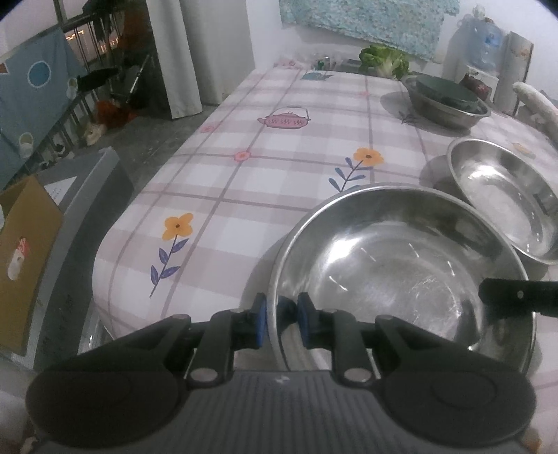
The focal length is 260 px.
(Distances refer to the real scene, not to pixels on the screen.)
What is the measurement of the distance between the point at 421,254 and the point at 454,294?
1.70 inches

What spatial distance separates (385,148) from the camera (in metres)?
0.293

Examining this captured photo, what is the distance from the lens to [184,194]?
26.4cm

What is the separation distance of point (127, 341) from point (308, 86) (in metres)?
0.499

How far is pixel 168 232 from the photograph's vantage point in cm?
23.0

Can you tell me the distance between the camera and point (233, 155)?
302 millimetres

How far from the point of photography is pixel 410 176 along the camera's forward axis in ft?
0.851

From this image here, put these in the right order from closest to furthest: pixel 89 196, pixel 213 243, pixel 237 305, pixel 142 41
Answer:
pixel 237 305
pixel 213 243
pixel 89 196
pixel 142 41

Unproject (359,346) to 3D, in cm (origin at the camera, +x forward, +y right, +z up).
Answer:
(7.3, 2.4, -3.4)

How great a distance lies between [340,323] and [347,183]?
19.3cm

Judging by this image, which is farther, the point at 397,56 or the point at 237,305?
the point at 397,56

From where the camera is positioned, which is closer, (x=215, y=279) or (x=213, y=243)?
(x=215, y=279)

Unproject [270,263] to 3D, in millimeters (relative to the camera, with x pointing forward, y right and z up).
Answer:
(204, -7, -20)

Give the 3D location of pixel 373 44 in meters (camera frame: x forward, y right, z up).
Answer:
(1.507, 0.725, 1.497)

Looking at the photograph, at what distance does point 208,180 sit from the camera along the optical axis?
27.6 centimetres

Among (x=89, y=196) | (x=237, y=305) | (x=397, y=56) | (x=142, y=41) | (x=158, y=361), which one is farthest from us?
(x=142, y=41)

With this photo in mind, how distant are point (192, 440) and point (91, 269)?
1.992ft

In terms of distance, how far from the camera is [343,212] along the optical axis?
19.1 centimetres

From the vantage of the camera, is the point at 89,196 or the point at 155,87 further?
the point at 155,87

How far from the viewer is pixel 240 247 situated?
0.706ft

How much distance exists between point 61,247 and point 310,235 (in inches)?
19.78

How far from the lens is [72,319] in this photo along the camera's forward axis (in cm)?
39.7

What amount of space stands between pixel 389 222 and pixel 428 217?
0.035 m
